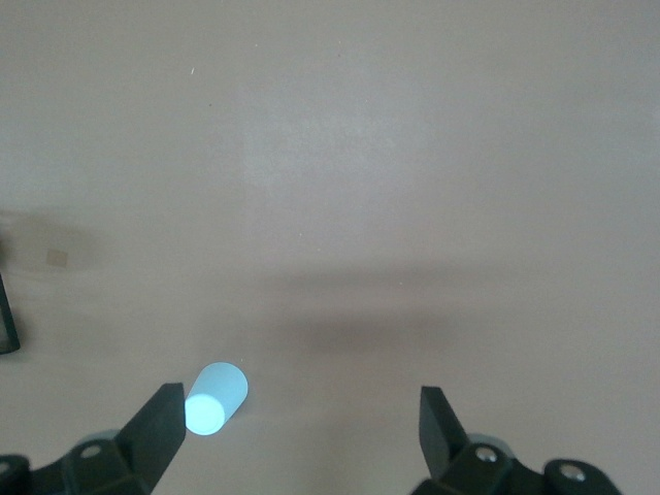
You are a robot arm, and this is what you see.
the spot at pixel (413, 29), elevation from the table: 0 mm
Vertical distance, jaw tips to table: 396 mm
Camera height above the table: 550 mm
